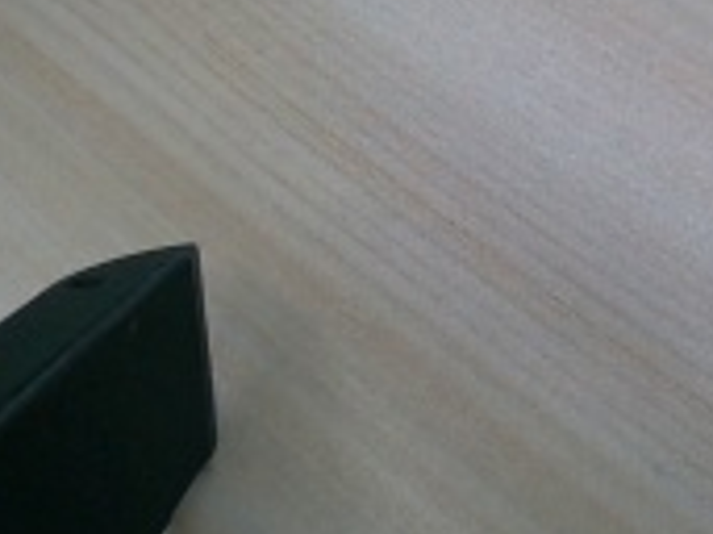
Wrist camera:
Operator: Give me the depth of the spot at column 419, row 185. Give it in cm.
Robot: About 11.5 cm from the camera.
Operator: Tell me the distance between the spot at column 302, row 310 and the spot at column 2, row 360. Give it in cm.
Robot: Roughly 4.5 cm.
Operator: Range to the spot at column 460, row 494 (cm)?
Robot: Maybe 9.9 cm.
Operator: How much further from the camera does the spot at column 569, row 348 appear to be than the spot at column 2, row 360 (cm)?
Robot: It's 3.2 cm deeper.
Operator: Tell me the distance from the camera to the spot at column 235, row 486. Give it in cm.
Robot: It's roughly 10.5 cm from the lens.
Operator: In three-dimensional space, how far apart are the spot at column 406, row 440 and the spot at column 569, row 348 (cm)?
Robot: Close to 2.1 cm.
